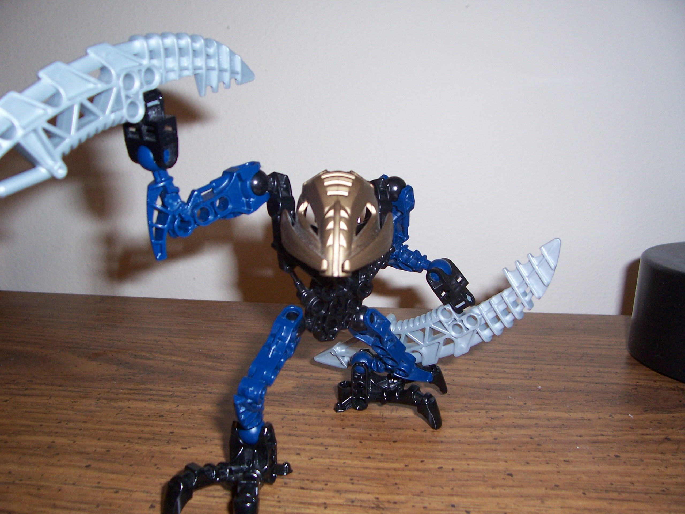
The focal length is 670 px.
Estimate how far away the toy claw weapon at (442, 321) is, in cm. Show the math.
Opposite edges: (315, 360), (560, 246)
Physical size ≈ 11.9 cm
Apparent size = √((560 − 315)² + (360 − 246)²) = 270 px
Distance = focal length × physical size / apparent size = 670 × 11.9 / 270 = 29.5 cm
